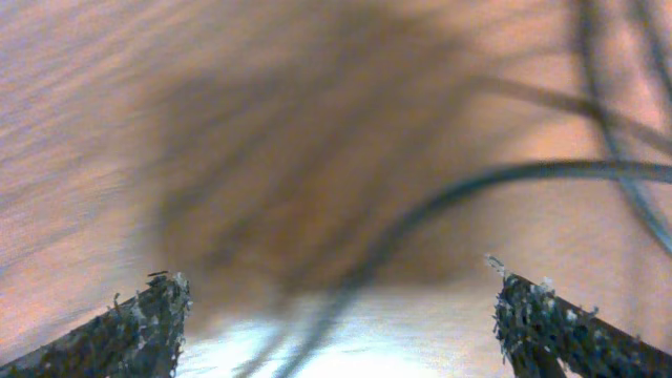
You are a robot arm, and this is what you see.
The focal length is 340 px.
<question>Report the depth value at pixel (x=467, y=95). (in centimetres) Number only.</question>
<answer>11.9</answer>
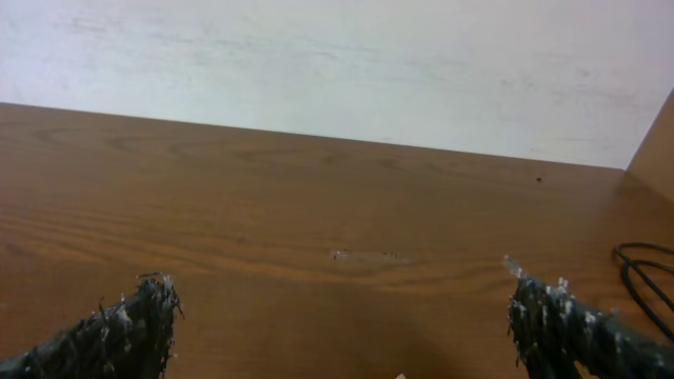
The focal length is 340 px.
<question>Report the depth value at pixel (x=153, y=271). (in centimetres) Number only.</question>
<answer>31.2</answer>
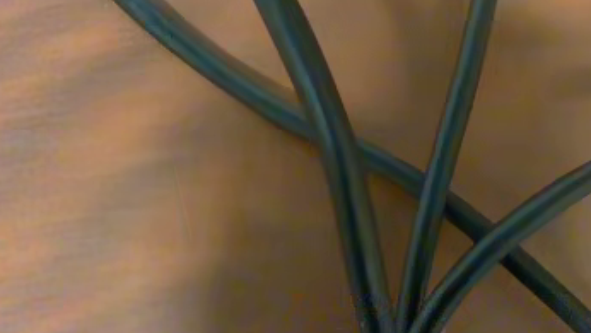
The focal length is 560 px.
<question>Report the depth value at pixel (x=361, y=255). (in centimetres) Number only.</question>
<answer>9.9</answer>
